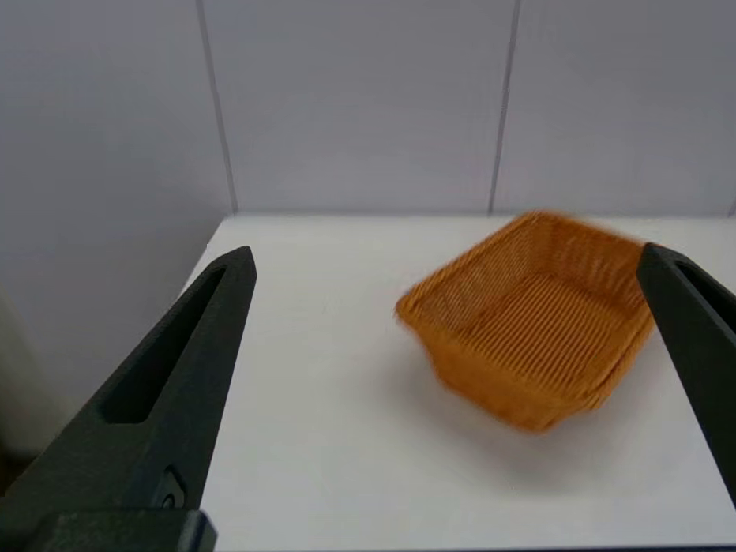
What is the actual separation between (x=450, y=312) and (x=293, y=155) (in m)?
0.362

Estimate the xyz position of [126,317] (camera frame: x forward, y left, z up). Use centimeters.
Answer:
(92.5, 41.6, -7.3)

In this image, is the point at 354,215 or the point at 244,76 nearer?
the point at 244,76

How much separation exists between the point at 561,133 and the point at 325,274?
401mm

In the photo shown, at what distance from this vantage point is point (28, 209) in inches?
31.71

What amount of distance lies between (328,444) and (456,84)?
495 millimetres

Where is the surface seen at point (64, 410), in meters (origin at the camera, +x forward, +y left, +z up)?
(1.066, 0.600, -0.268)

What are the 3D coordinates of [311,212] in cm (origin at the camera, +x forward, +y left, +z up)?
(79.7, 8.4, 9.8)

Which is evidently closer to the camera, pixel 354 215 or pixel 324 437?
pixel 324 437

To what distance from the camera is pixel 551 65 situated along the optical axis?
66.8 centimetres

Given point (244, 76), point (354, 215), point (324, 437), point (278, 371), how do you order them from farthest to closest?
point (354, 215), point (244, 76), point (278, 371), point (324, 437)

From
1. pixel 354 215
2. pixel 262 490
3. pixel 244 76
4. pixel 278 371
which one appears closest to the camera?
pixel 262 490

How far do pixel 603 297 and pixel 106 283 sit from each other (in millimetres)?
771

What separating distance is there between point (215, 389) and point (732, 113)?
0.874 metres

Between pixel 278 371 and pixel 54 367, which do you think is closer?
pixel 278 371

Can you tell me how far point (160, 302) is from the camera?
905mm

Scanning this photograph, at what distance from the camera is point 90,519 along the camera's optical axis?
61 millimetres

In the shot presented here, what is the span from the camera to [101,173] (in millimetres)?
767

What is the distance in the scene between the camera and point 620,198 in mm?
787

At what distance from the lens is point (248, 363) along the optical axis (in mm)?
523

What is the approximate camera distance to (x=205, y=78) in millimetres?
685

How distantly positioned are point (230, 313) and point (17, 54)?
0.750 m

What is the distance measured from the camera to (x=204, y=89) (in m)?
0.693
